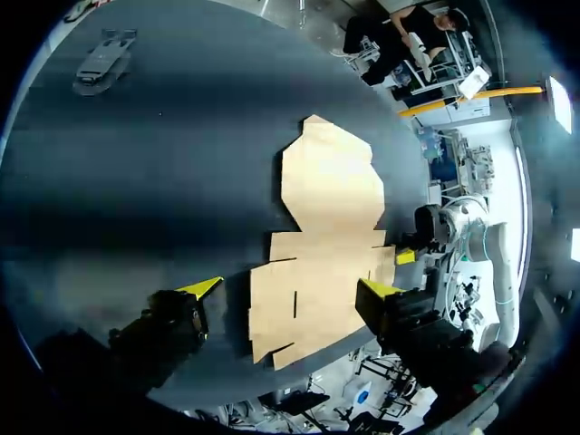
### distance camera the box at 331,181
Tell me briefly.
Approximately 0.294 m.

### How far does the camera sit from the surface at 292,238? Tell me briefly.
0.247 m.

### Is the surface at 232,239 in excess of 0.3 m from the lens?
no

